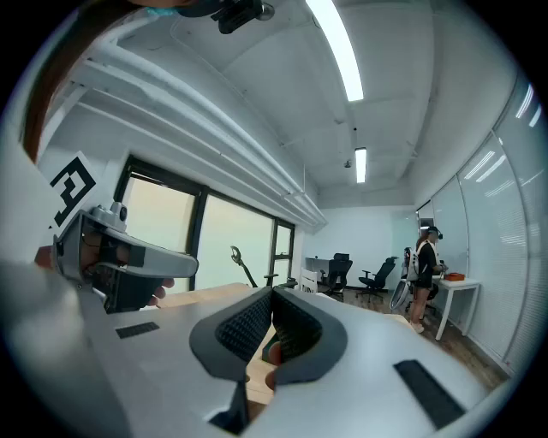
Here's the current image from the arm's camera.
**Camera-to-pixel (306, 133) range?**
7.2ft.

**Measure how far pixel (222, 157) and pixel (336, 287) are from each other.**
10.5ft.

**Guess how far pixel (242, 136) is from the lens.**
3.2ft.

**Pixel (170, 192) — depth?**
3.9ft.

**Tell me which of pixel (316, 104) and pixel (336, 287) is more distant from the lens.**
Pixel (336, 287).

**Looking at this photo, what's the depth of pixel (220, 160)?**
4.4ft.

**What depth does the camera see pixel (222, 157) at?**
4.3ft.

